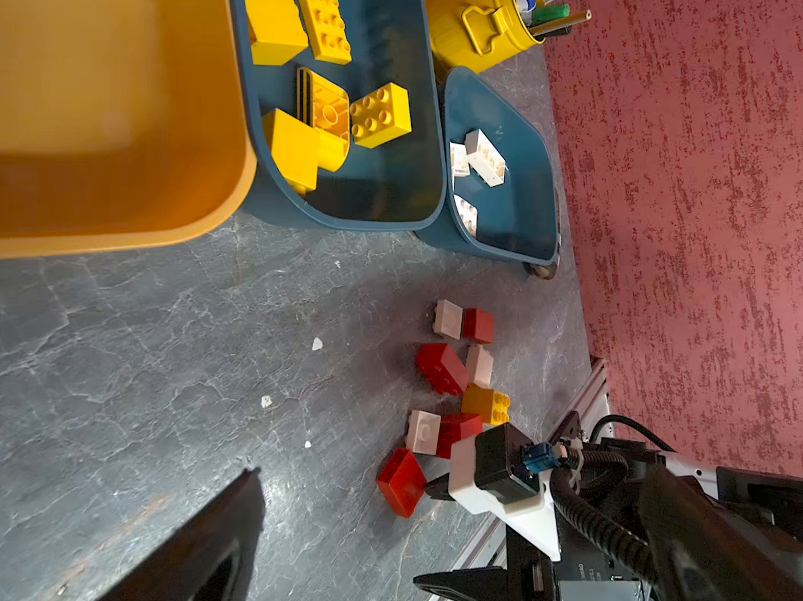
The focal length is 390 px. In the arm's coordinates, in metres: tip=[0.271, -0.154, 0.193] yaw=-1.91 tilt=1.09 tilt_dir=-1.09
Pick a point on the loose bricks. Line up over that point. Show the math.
Loose bricks: at (447, 371)
Where the gripper would land: (165, 427)
Offset right in the picture ≈ 0.204 m
Offset up in the picture ≈ 0.026 m
Picture right, in the arm's axes = (cos(yaw), sin(yaw)) = (cos(-1.91), sin(-1.91)) = (-0.333, -0.943)
Picture up, in the arm's axes = (-sin(yaw), cos(yaw)) = (0.943, -0.333)
Move = offset right × picture right + offset up × picture up = 0.204 × (-0.333, -0.943) + 0.026 × (0.943, -0.333) = (-0.043, -0.201) m
New position = tip + move = (0.271, -0.154) + (-0.043, -0.201) = (0.228, -0.355) m
Distance to move = √((-0.043)² + (-0.201)²) = 0.206 m
Lined up before the move (within 0.02 m)? 0.206 ≥ 0.02, so no
